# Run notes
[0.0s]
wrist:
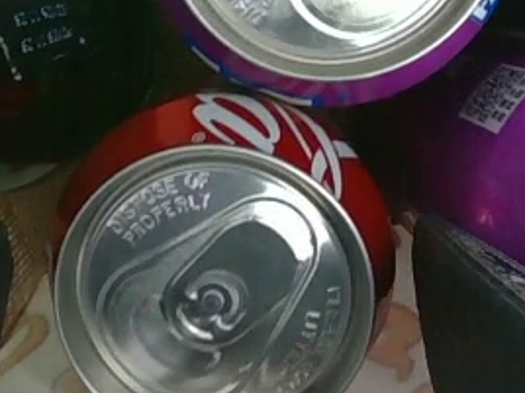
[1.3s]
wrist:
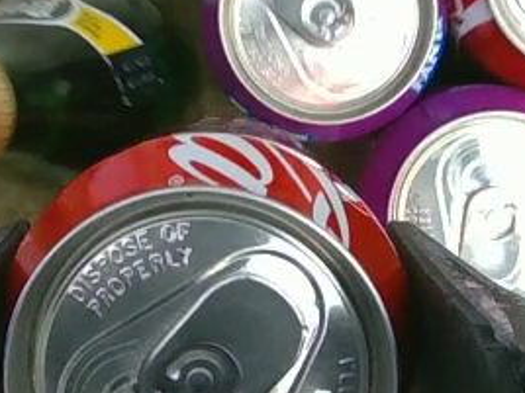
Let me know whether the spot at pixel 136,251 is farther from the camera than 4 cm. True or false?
True
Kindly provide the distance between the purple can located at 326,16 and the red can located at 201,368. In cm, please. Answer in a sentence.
The purple can located at 326,16 and the red can located at 201,368 are 11.0 cm apart.
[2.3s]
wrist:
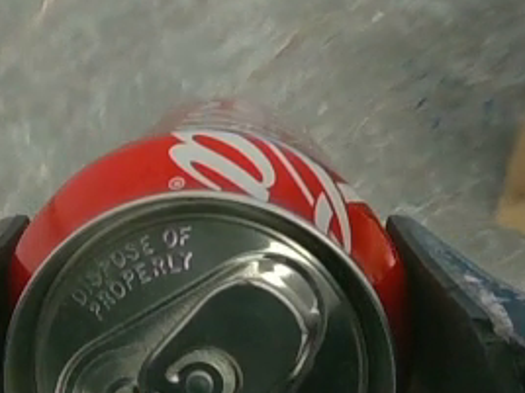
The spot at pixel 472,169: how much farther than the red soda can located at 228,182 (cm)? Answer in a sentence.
Relative to the red soda can located at 228,182, the spot at pixel 472,169 is further back by 28.9 cm.
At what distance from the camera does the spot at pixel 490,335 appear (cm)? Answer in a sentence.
The spot at pixel 490,335 lies at roughly 9.2 cm from the camera.
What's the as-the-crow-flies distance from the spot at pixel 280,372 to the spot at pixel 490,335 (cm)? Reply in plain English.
Straight-line distance, the spot at pixel 280,372 to the spot at pixel 490,335: 3.0 cm.
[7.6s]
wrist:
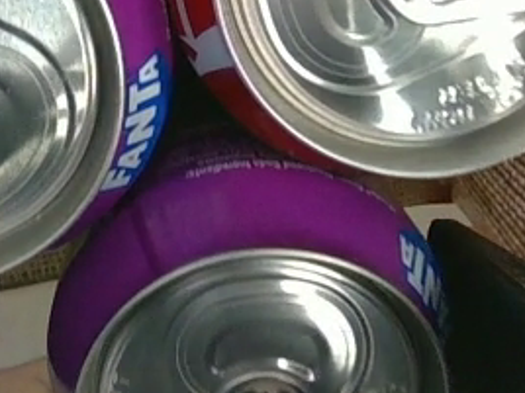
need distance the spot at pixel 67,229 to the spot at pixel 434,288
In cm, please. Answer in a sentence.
The spot at pixel 434,288 lies at a distance from the spot at pixel 67,229 of about 5.3 cm.
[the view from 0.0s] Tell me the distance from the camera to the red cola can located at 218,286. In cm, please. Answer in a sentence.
The distance between the lens and the red cola can located at 218,286 is 13.1 cm.
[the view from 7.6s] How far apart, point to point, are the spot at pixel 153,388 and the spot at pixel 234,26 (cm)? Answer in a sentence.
A straight line from the spot at pixel 153,388 to the spot at pixel 234,26 would be 5.2 cm long.
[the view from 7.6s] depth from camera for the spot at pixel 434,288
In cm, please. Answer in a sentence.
The estimated depth of the spot at pixel 434,288 from the camera is 11.5 cm.
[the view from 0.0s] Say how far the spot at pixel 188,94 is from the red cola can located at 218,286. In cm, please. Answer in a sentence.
distance from the spot at pixel 188,94 to the red cola can located at 218,286 is roughly 3.7 cm
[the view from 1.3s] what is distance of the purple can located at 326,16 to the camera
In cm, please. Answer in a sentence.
The z-distance from the camera to the purple can located at 326,16 is 19.0 cm.
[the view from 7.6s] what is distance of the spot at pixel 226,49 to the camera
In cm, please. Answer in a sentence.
The scene depth at the spot at pixel 226,49 is 9.2 cm.
